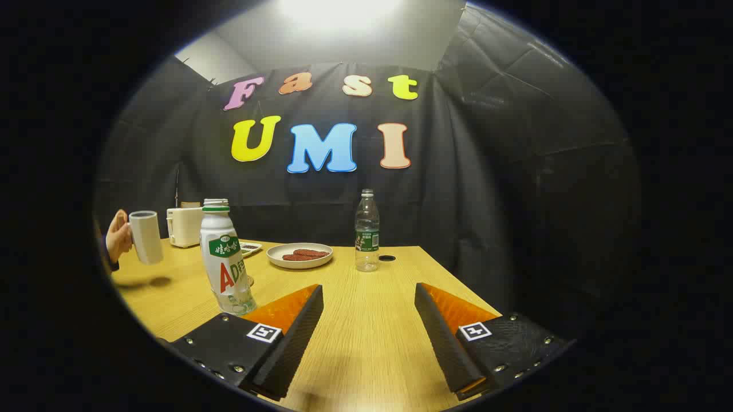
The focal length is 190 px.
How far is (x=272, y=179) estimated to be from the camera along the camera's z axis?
87.7 centimetres

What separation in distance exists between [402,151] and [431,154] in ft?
0.524

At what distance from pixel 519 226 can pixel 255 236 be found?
1.266 metres

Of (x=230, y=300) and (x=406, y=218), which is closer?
(x=230, y=300)

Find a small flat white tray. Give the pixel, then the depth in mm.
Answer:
(250,247), 570 mm

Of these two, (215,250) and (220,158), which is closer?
(215,250)

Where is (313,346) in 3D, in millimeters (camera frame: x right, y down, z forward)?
(-68, 179, 157)

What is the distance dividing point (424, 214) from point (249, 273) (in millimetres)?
832

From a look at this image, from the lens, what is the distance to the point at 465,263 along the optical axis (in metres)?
0.770

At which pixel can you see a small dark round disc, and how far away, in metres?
[387, 258], 0.571 metres

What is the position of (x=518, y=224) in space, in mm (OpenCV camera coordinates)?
(585, 51, 578)

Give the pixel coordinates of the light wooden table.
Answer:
[366,320]

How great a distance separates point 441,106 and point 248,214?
1317 millimetres

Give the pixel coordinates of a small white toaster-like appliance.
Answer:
(183, 226)

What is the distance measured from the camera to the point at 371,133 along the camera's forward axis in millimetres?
909

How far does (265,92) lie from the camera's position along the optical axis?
2.785 ft

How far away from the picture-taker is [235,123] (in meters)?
0.849

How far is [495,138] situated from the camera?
2.144 ft

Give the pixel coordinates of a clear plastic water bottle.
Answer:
[366, 232]

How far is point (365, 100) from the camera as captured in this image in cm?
89.8

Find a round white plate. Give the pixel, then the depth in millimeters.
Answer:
(299, 256), 508 millimeters

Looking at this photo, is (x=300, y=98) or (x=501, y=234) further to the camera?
(x=300, y=98)

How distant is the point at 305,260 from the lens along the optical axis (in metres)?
0.479
